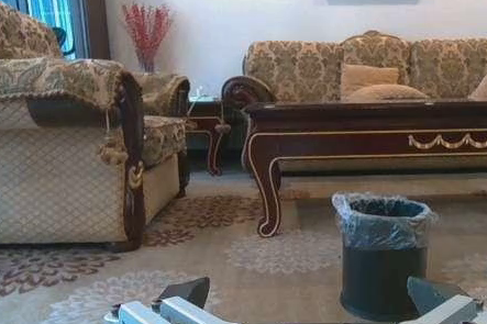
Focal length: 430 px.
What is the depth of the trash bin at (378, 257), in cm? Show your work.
Actual span ≈ 20.0 cm
Edges: (343, 257), (425, 257)
Span in pixels = 425 - 343 = 82 px
Distance from the camera = focal length × actual span / span in pixels = 430 × 20.0 / 82 = 104.9 cm
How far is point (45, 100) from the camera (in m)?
1.287
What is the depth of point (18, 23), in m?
1.932
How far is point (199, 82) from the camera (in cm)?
361.8
